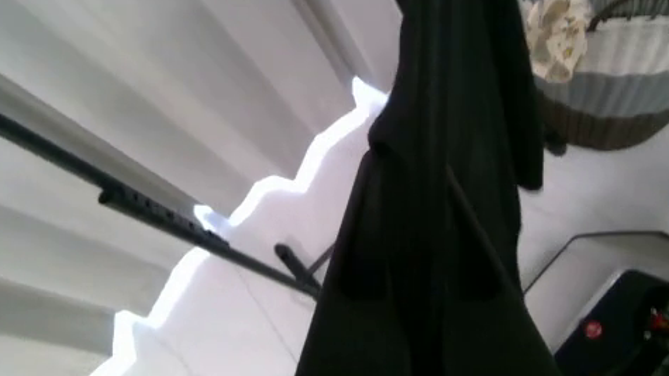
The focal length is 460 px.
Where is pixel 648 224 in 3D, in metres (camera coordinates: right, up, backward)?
(0.724, -0.085, -1.016)

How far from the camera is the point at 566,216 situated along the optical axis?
42.72 inches

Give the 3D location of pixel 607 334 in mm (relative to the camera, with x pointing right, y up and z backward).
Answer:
(468, -251, -767)

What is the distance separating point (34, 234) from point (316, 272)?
67.5cm

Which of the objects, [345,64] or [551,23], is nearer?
[551,23]

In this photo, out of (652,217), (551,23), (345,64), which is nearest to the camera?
(551,23)

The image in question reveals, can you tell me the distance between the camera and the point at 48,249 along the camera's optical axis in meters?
1.166

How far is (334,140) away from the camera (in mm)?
1379

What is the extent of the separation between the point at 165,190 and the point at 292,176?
35.1cm

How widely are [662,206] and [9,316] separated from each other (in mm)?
1608

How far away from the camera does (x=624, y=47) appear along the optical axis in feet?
2.571

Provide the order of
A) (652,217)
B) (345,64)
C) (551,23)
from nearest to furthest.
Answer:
1. (551,23)
2. (652,217)
3. (345,64)

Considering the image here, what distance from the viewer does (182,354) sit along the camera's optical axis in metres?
1.264

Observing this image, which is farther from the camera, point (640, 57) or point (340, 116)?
point (340, 116)

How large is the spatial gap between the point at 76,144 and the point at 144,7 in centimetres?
34.4

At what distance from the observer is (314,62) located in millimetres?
1256

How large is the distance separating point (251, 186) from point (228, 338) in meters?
0.435

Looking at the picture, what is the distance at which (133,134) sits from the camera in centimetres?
110.6

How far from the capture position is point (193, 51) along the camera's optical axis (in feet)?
3.404

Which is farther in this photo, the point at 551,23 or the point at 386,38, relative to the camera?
the point at 386,38

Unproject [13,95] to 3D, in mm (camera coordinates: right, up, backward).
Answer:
(-610, 178, -896)

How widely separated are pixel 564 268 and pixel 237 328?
0.824m

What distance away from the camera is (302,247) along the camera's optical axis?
127.5 cm
